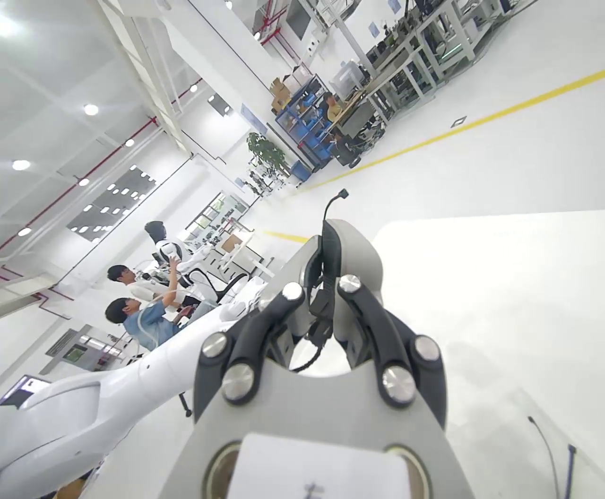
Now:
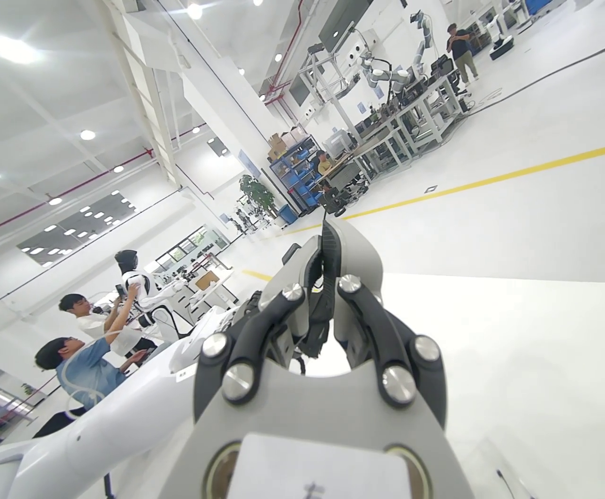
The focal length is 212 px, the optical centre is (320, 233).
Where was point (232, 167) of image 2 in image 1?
[237, 126]
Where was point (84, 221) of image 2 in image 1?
[114, 198]
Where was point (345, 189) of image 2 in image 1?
[359, 136]
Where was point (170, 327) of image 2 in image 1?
[207, 286]
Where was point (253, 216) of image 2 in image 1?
[267, 177]
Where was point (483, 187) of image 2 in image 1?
[526, 110]
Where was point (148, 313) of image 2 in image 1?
[186, 275]
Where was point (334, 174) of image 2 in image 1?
[345, 118]
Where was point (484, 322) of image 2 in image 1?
[524, 264]
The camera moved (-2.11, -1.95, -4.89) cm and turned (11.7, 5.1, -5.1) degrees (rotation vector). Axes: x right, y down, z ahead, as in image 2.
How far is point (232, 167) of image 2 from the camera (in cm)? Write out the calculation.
Same point in image 1: (237, 126)
Lens distortion: small
Corrected for the turn = (237, 126) rotated by (-11.7, -5.1, 5.1) degrees = (230, 166)
Shift in x = 230 − 232 = -2 px, too small to triangulate
Depth by eye ≈ 651.1 cm
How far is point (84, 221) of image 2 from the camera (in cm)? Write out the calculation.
Same point in image 1: (114, 198)
Lens distortion: small
Corrected for the turn = (114, 198) rotated by (-11.7, -5.1, 5.1) degrees = (82, 220)
Shift in x = 82 − 84 = -2 px, too small to triangulate
Depth by eye ≈ 525.5 cm
